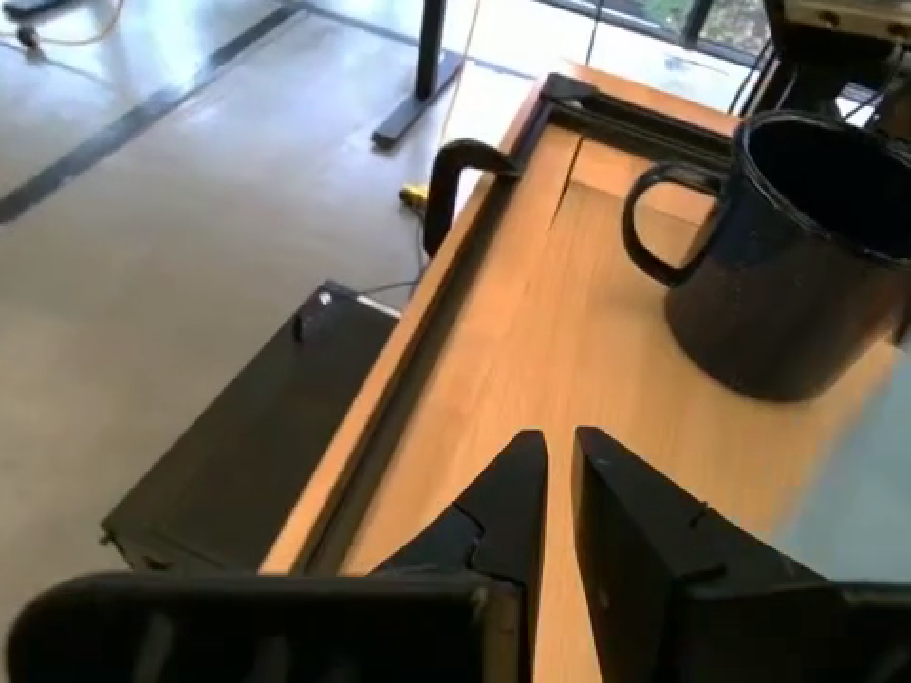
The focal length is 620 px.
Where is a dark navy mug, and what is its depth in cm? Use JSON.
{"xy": [790, 281], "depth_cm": 22.8}
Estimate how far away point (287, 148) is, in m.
1.937
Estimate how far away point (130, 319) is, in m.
1.389
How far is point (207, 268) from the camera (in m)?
1.542
